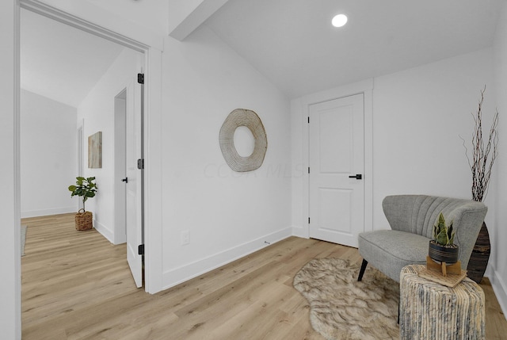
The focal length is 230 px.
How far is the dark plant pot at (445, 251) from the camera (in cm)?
114.0
